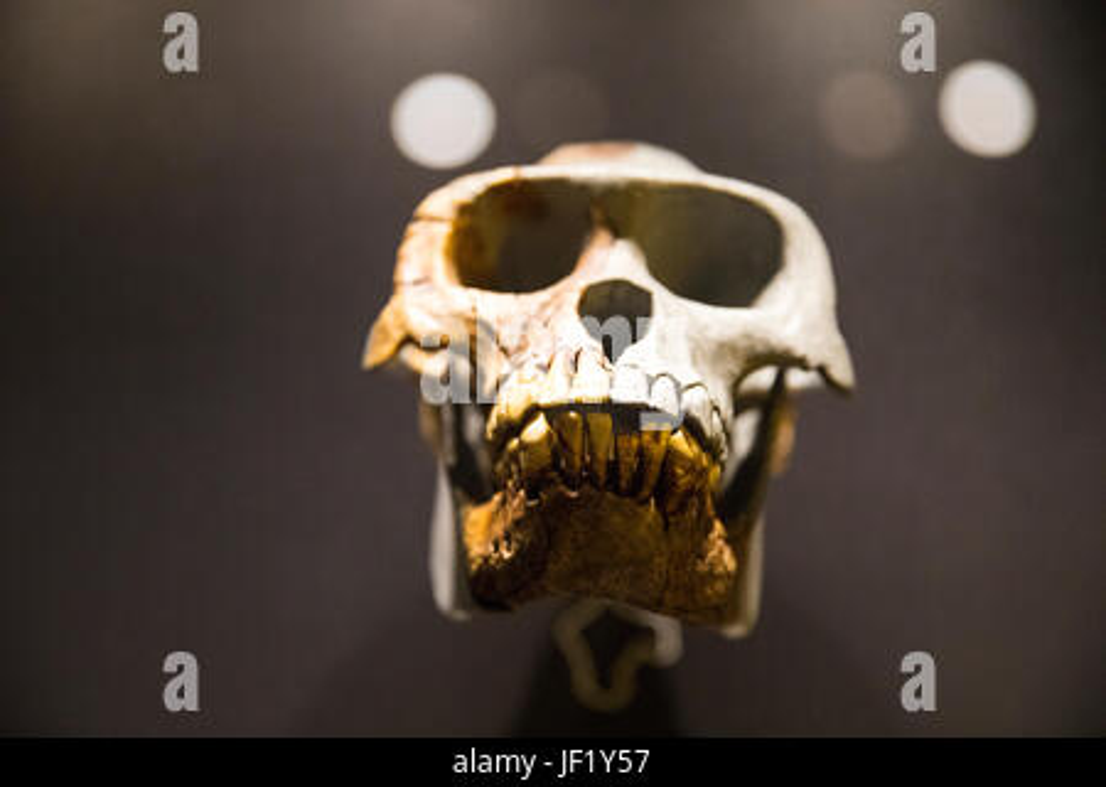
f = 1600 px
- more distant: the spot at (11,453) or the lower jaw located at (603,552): the spot at (11,453)
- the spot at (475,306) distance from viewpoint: 0.44 metres
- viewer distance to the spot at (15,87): 0.53 metres
